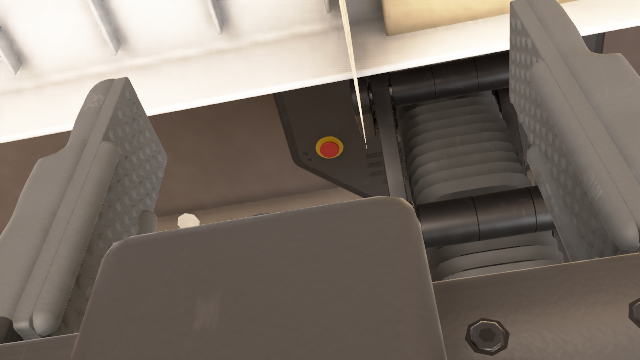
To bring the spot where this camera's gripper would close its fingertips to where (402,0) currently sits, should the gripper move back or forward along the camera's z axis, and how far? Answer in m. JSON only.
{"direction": "forward", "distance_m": 0.172}

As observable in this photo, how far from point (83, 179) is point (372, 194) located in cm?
100.7

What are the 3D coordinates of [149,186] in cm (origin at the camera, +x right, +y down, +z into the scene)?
(-4.4, 0.2, 15.4)

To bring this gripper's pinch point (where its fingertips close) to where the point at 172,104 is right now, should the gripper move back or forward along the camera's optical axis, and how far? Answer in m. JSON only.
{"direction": "forward", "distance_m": 0.178}

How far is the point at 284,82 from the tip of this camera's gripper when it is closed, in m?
0.17

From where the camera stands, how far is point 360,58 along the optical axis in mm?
331

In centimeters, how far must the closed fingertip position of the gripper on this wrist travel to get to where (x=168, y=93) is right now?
20.8

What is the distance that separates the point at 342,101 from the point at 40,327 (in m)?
0.90

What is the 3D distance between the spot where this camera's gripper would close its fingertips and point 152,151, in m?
0.05

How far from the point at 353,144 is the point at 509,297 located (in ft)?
3.19

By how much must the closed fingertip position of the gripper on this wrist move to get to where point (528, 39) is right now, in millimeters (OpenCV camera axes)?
(44, -6, -28)

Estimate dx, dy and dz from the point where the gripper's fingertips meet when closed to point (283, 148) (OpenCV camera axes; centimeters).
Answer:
(-8.3, -4.6, 119.8)

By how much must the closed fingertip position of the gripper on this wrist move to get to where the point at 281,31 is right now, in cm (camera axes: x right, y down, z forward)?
(-2.4, -6.6, 20.9)

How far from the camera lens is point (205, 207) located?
1470 mm

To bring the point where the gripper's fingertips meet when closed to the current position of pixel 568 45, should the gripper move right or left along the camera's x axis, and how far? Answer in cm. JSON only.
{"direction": "right", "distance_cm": 5.0}

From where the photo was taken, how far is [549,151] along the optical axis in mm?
127

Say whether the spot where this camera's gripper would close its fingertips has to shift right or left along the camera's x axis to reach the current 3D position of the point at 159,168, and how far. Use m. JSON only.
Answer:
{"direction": "left", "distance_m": 0.044}

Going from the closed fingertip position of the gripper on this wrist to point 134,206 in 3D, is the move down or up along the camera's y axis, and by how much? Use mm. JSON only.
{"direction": "down", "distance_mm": 31}

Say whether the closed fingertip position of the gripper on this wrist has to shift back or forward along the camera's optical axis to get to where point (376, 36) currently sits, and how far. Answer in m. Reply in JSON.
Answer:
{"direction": "forward", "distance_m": 0.189}

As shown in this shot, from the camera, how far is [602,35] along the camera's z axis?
91.3cm
